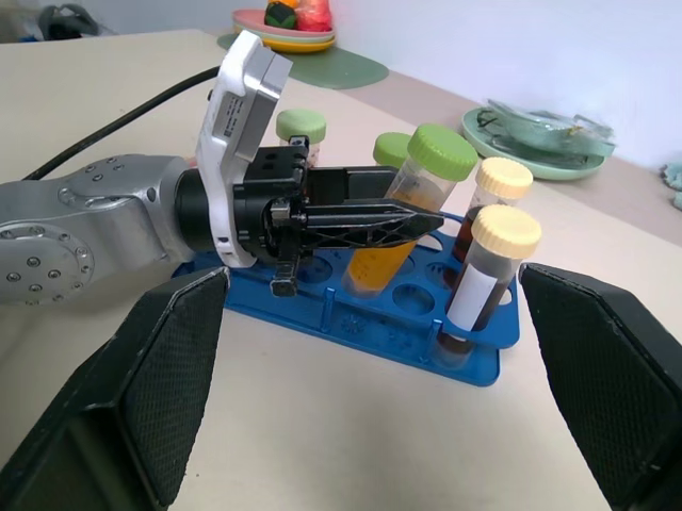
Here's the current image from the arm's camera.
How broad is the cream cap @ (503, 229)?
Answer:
3.2 cm
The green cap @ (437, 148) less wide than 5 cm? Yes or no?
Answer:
yes
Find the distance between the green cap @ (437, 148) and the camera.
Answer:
19.8 cm
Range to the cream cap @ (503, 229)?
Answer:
21.3 cm
